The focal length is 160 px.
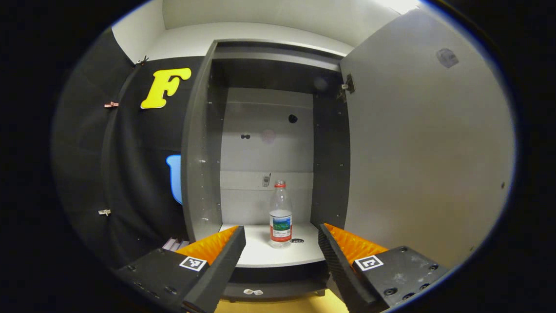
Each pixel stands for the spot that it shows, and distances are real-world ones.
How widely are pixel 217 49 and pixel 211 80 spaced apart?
103mm

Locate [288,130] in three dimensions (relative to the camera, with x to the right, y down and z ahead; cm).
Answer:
(4.3, -11.8, 61.4)

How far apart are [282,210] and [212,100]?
39.1 centimetres

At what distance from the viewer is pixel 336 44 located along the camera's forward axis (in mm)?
995

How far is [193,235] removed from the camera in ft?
0.820

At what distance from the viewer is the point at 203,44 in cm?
72.9

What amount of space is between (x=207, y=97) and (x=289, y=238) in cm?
48.5

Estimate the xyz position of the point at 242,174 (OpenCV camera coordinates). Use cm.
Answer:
(-13.3, 7.6, 56.7)

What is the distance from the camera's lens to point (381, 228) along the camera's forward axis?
8.44 inches

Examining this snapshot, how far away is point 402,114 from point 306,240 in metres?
0.480

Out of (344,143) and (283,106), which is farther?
(283,106)

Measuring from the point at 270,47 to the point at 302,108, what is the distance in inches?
13.72

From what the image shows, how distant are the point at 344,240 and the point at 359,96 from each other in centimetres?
33.8

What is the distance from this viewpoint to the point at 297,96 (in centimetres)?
63.2

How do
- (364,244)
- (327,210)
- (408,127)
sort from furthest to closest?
(327,210) > (408,127) > (364,244)

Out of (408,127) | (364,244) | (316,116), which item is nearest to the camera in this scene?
(364,244)

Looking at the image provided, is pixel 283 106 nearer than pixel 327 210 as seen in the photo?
No

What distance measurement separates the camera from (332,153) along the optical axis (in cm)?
45.6

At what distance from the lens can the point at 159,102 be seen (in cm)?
63.4

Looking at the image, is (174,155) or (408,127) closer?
(408,127)

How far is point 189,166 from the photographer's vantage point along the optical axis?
0.885 ft

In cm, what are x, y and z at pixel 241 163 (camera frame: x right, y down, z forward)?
(-13.5, 3.0, 57.1)

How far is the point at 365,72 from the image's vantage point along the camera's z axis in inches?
10.47
